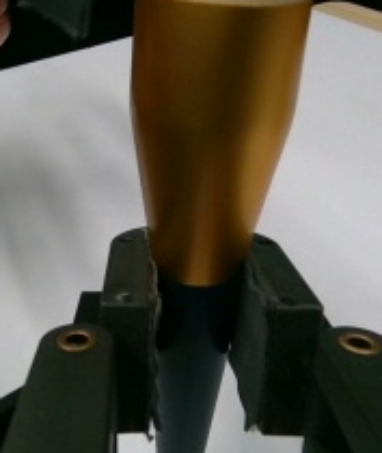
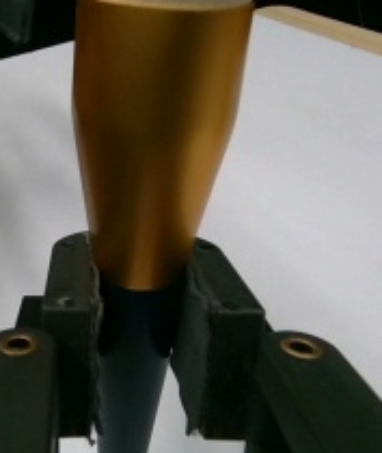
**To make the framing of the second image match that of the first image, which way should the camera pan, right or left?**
left

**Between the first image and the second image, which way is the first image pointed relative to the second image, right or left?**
left

